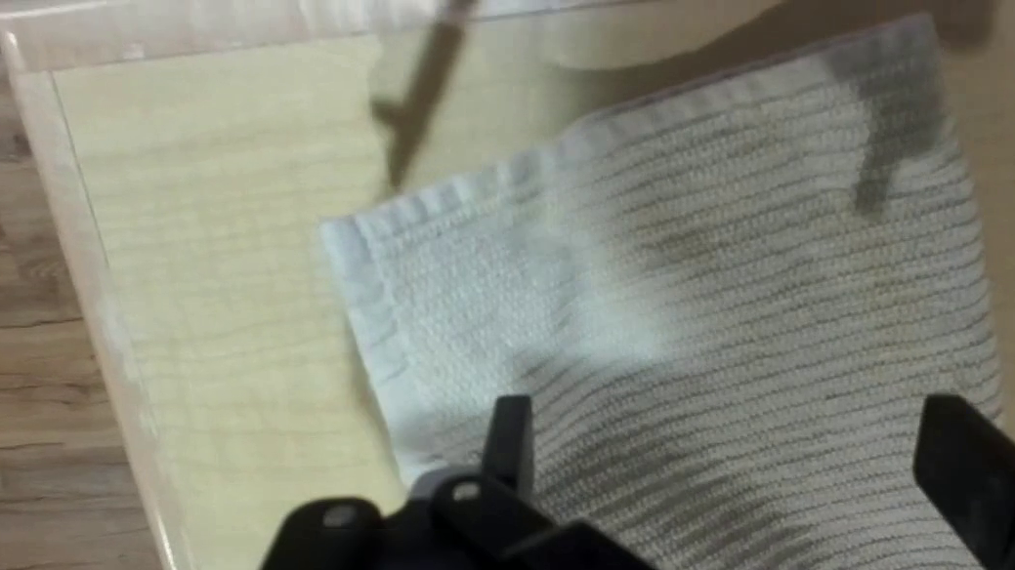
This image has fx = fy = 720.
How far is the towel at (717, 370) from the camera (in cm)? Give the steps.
True size ≈ 19.7 cm
Edges: (399, 464), (987, 291)
Size in the image = √((987 - 399)² + (464 - 291)²) = 613 px
Distance from the camera = focal length × true size / size in the image = 720 × 19.7 / 613 = 23.1 cm
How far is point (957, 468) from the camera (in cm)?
14.0
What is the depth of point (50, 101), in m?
0.232
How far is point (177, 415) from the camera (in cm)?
26.4
